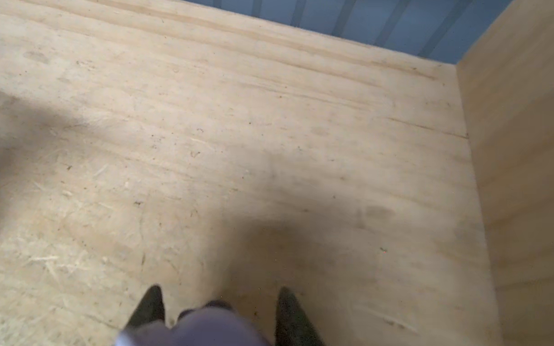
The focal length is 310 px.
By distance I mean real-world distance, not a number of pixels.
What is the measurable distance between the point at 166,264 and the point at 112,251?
0.023 m

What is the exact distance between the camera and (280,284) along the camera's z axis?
0.132 metres

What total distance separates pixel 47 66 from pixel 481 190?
23.5 cm

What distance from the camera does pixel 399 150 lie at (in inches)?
6.78

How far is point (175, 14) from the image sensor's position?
183 mm

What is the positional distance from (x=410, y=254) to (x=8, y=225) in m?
0.173

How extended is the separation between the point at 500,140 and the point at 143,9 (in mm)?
209

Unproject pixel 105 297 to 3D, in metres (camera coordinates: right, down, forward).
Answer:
(-0.068, 0.045, 0.116)

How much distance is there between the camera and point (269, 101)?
16.9cm

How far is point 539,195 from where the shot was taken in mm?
140

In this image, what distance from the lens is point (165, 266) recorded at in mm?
125

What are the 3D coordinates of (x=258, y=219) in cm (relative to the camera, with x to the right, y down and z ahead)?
(-1.0, 1.9, 14.1)

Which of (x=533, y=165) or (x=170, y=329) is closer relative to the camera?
(x=170, y=329)

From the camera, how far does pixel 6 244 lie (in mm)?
113

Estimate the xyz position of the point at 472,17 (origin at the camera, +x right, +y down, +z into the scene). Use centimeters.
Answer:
(21.7, -16.7, 37.2)

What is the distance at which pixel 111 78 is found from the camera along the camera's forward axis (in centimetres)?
15.5

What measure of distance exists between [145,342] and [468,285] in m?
0.134

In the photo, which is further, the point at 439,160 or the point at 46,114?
the point at 439,160

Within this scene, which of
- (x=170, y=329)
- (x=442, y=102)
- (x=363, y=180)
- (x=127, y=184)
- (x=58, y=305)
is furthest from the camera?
(x=442, y=102)

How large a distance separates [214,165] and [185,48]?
7.7cm

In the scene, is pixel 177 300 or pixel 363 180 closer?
pixel 177 300

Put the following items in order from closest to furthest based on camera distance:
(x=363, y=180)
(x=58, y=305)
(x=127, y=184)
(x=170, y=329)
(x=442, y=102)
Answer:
(x=170, y=329) → (x=58, y=305) → (x=127, y=184) → (x=363, y=180) → (x=442, y=102)

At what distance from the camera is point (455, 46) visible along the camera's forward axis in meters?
0.407
